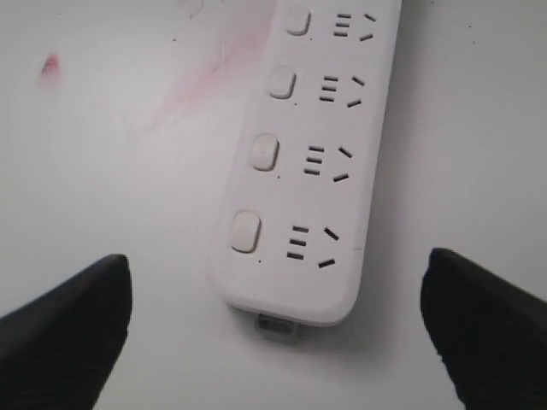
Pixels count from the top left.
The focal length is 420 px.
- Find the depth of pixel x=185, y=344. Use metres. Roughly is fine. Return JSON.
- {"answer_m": 0.21}
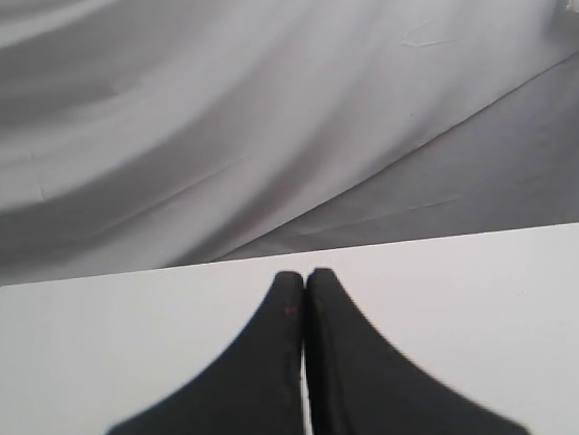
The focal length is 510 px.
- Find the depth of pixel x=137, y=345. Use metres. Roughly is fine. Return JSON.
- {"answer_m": 0.60}
